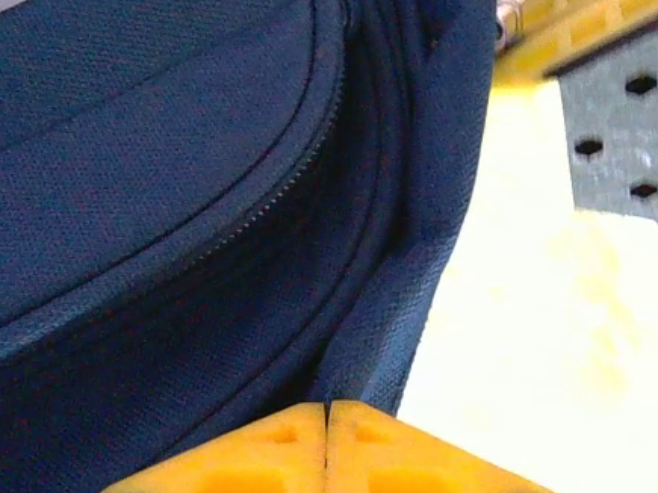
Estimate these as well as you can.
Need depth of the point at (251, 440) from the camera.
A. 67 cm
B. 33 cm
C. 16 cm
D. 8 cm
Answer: D.
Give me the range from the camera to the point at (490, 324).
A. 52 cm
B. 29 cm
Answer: B.
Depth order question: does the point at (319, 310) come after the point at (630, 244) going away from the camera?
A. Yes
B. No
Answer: B.
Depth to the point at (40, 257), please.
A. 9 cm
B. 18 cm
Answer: A.
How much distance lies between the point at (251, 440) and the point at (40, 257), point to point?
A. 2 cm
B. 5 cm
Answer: B.
